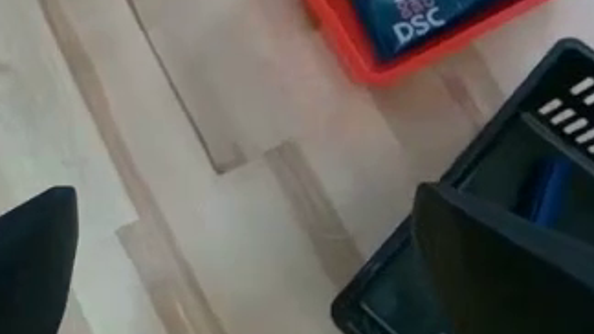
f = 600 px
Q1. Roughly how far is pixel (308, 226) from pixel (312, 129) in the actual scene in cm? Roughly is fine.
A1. 5

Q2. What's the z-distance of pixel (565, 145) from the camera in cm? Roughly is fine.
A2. 31

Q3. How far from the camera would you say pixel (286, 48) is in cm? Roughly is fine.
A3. 31

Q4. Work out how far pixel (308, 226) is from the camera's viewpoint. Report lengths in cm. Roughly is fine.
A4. 30

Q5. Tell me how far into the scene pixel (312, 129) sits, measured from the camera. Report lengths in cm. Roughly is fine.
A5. 30

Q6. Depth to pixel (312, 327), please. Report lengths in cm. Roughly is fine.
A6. 29

